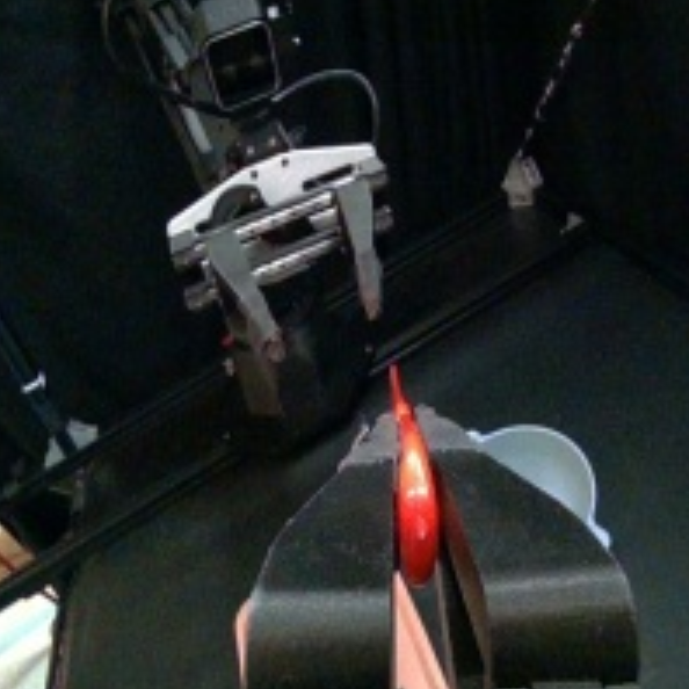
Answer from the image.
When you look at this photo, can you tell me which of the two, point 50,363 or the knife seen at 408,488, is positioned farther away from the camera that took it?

point 50,363

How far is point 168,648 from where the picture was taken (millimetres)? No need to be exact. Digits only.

500

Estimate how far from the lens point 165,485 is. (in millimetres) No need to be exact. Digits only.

642

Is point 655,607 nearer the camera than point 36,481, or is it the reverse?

point 655,607

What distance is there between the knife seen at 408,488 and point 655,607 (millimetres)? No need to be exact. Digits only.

347

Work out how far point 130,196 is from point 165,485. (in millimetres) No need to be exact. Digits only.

262

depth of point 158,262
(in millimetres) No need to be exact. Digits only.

708

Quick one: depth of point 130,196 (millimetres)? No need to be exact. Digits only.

677

